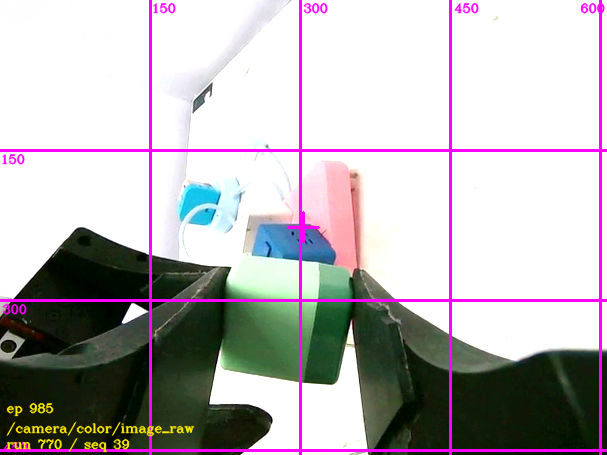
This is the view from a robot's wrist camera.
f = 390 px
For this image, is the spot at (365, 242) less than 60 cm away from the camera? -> Yes
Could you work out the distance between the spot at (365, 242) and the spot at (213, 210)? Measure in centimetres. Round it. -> 32
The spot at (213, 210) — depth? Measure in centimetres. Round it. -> 65
